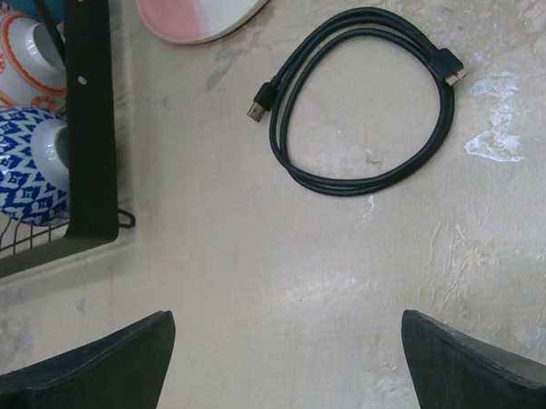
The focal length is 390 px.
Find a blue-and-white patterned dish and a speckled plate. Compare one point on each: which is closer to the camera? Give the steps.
Blue-and-white patterned dish: pixel (17, 153), depth ≈ 32.0 cm
Speckled plate: pixel (186, 22), depth ≈ 37.6 cm
Compare the depths: 32.0 < 37.6
Closer: blue-and-white patterned dish
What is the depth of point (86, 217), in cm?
33.9
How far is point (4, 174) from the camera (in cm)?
31.8
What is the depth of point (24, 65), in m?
0.377
